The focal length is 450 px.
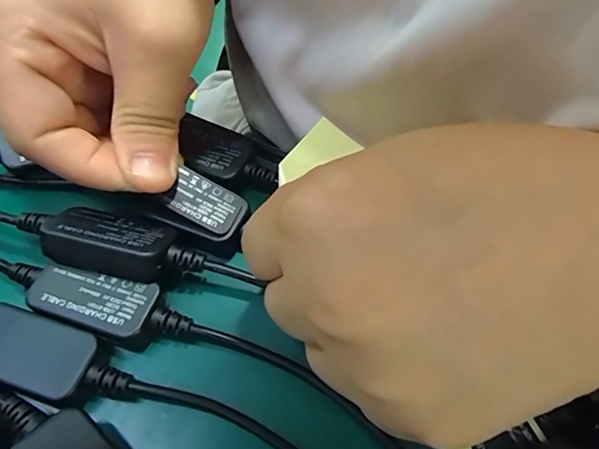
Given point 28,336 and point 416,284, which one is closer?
point 416,284

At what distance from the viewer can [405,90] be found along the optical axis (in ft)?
0.438

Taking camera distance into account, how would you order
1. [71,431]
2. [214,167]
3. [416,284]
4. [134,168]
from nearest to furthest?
1. [416,284]
2. [71,431]
3. [134,168]
4. [214,167]

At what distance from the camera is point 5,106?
13.0cm

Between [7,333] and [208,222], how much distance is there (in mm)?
71

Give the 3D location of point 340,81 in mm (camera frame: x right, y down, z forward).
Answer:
(14, -49, 153)

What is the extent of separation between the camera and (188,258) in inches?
5.91

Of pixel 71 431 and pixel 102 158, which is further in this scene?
pixel 102 158

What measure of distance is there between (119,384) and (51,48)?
10.1cm

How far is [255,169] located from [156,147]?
41 millimetres

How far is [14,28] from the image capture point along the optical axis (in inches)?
4.94

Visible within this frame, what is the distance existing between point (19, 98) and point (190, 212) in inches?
2.36

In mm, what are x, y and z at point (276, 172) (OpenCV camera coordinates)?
(-9, -20, 174)

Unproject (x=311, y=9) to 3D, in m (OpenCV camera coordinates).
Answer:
(0.004, -0.071, 0.148)

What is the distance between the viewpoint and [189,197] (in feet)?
0.520

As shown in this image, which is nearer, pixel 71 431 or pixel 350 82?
pixel 71 431

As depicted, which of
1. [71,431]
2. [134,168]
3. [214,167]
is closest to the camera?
[71,431]

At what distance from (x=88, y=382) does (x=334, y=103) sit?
123mm

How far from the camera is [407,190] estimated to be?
8.8 centimetres

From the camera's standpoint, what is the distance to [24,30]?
126 millimetres

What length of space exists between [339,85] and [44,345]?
5.01 inches

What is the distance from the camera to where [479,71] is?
0.383ft

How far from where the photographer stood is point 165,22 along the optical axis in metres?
0.135
